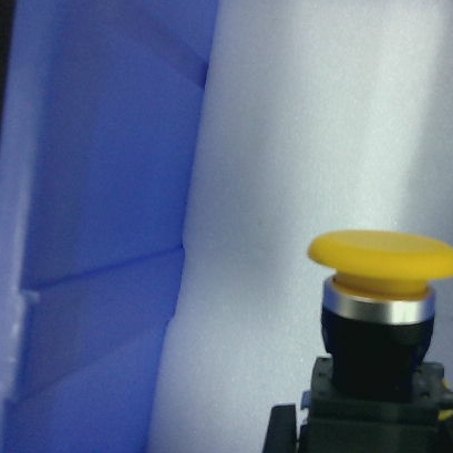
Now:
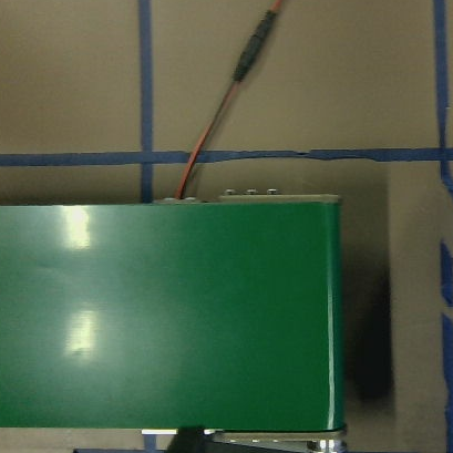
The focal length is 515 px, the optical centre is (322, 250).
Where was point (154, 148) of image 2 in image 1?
out of view
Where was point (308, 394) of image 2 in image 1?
out of view
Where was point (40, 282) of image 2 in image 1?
out of view
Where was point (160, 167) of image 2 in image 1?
out of view
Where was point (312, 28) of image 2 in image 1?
out of view
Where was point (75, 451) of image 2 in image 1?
out of view
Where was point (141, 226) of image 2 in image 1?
out of view
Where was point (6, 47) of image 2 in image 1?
out of view
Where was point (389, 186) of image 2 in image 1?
out of view
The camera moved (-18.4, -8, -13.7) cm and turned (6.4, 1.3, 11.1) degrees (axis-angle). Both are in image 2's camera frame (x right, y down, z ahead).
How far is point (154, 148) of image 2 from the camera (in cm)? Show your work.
In image 1: out of view, so can't triangulate
Estimated depth ≈ 41.7 cm
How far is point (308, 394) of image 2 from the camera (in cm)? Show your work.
In image 1: out of view, so can't triangulate
Estimated depth ≈ 33.9 cm
